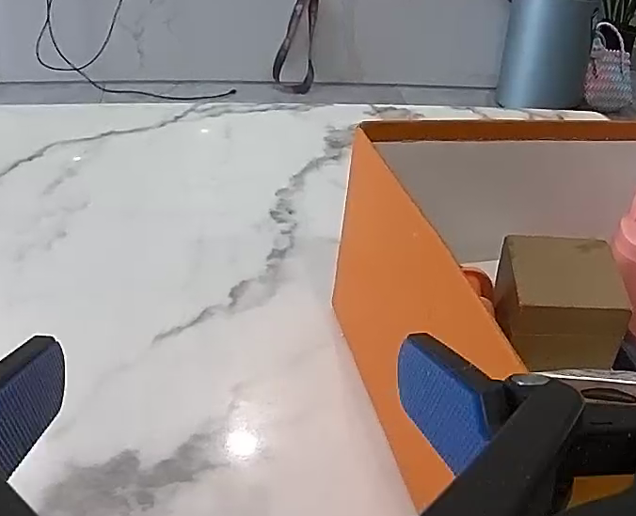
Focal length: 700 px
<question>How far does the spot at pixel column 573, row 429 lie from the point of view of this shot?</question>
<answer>0.095 m</answer>
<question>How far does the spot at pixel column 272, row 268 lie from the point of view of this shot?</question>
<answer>0.449 m</answer>
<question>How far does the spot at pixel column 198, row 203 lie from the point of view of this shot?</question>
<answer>0.507 m</answer>
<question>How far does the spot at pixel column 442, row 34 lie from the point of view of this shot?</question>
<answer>1.877 m</answer>
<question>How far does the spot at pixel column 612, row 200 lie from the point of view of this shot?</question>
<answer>0.433 m</answer>
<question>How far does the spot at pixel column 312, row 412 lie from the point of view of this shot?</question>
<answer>0.349 m</answer>
